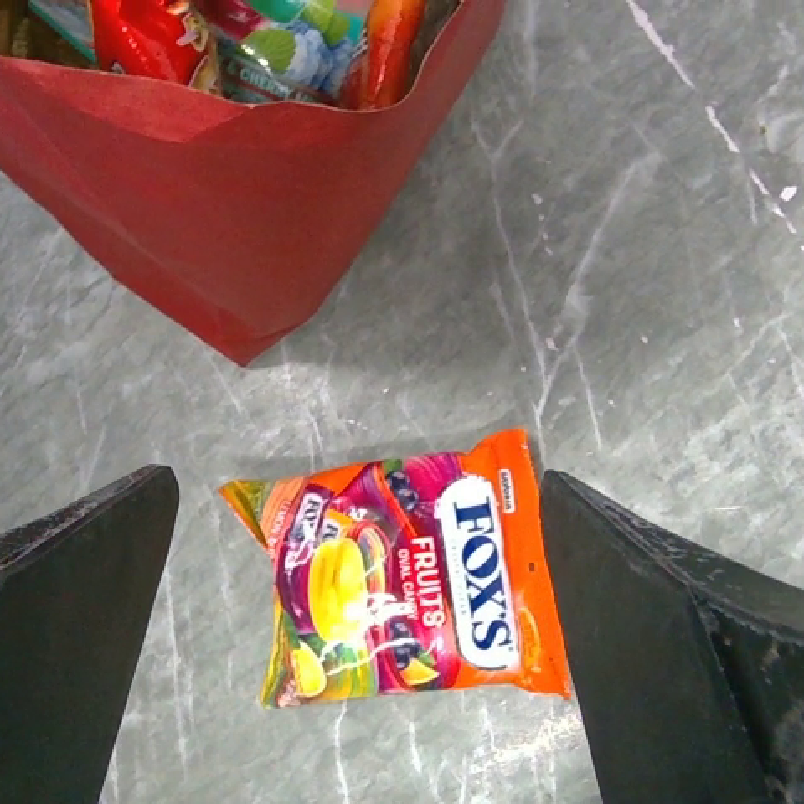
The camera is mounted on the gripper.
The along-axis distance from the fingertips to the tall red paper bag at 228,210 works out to 81 millimetres.
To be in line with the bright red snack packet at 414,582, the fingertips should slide 15 millimetres right.
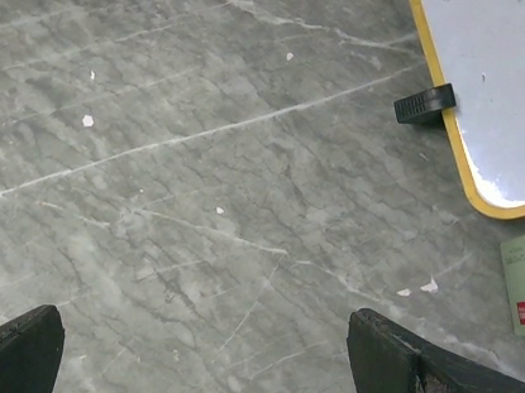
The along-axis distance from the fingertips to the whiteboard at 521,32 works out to 176 millimetres.
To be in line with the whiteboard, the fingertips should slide 160 millimetres right.
